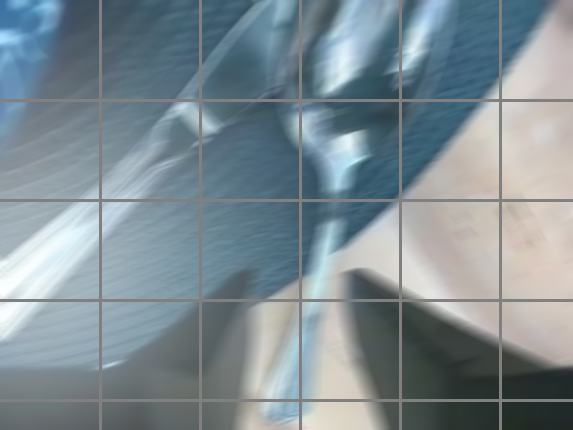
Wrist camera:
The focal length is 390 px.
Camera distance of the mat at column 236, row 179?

11.1 cm

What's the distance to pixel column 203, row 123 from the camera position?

10.2 cm

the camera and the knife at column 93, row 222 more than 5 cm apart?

Yes

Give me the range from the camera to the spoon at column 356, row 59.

9.7 cm

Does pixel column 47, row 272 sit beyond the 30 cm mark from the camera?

No

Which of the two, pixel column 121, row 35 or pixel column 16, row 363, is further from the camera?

Pixel column 16, row 363

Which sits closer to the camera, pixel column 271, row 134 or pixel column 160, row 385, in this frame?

Pixel column 160, row 385

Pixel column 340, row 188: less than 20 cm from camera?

Yes

